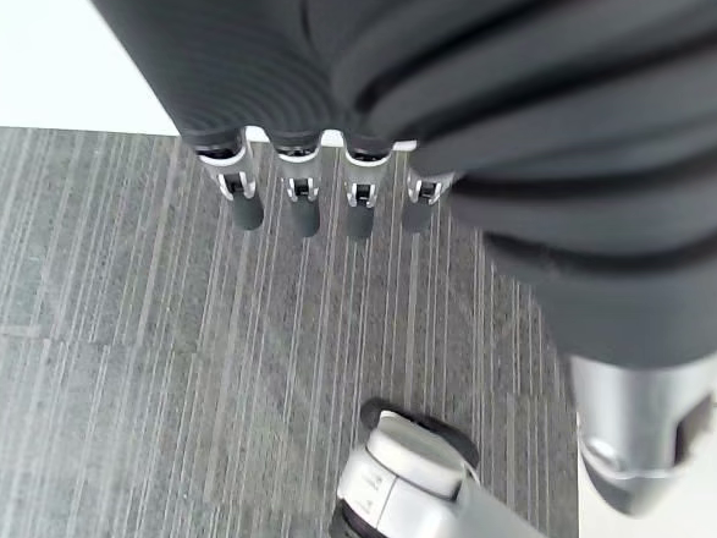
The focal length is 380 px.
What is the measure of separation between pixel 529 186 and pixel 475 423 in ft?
2.025

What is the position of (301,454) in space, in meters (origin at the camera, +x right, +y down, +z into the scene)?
(-0.093, 0.301, 0.608)

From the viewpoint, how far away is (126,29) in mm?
65

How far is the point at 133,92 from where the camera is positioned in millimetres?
651

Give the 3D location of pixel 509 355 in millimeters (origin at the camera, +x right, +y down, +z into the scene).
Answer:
(253, 145, 623)

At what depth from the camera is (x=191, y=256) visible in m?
0.701

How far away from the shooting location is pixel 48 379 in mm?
660

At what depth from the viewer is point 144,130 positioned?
755 millimetres

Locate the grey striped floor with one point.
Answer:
(119, 377)

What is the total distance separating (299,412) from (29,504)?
46.1 centimetres

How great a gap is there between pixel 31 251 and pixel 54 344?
18.1 centimetres

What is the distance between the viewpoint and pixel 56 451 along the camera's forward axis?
63.1 cm

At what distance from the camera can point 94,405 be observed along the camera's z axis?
2.123 feet

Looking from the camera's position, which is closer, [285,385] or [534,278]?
[534,278]

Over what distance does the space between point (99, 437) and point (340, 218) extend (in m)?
0.548

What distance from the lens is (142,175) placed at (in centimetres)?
74.0

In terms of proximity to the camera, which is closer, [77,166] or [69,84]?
[69,84]

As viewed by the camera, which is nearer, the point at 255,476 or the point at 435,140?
the point at 435,140
